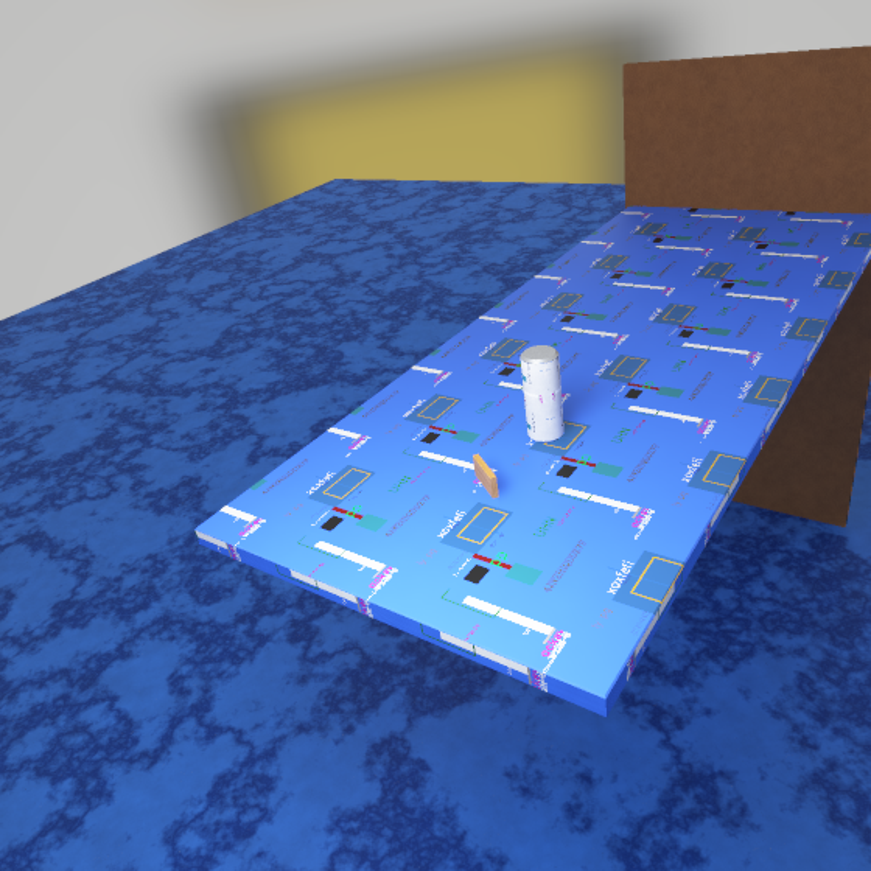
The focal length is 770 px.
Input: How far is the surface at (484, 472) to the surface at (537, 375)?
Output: roughly 0.155 m
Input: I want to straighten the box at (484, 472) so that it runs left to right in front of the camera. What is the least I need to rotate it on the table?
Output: roughly 71°
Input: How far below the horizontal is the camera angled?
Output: roughly 31°
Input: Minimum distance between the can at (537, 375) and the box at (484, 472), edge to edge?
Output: roughly 0.103 m
